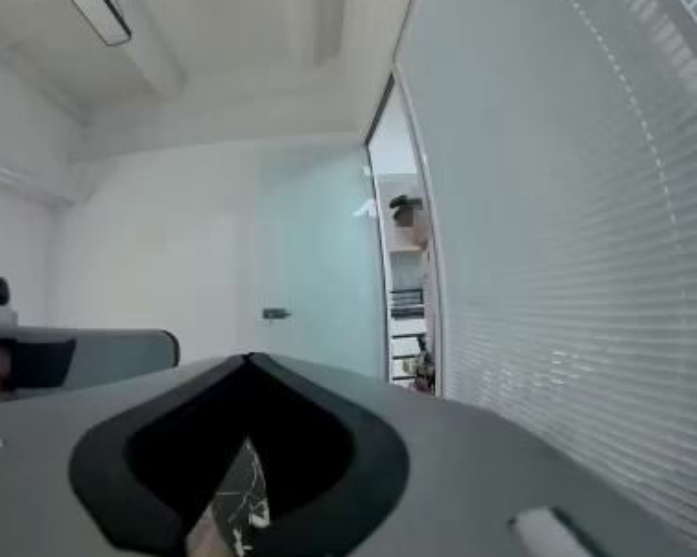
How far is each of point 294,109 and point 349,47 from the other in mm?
811

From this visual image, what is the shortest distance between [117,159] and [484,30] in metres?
3.184

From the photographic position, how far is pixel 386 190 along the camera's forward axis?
2.361m

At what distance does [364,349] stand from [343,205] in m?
1.147

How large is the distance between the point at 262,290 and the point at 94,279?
1.657 m

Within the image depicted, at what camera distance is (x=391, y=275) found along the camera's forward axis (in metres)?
2.497

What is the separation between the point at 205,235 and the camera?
2095 millimetres

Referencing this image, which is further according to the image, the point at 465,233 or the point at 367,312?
the point at 367,312

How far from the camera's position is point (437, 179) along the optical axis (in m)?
1.242

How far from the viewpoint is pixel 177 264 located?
2.035 metres

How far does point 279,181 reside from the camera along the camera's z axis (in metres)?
2.236

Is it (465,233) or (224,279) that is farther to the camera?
(224,279)

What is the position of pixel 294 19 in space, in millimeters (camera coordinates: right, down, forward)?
(-323, -2341, 1842)

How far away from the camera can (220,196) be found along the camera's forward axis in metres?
2.150

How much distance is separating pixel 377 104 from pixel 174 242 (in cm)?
200.0

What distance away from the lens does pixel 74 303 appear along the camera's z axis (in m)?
1.826

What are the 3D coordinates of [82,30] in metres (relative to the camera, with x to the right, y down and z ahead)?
(-2.249, -2.206, 1.057)

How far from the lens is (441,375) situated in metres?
1.284

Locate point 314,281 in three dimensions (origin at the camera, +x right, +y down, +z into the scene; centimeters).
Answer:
(-25.9, 2.5, 218.6)

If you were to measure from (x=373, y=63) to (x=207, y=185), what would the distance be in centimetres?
170.7
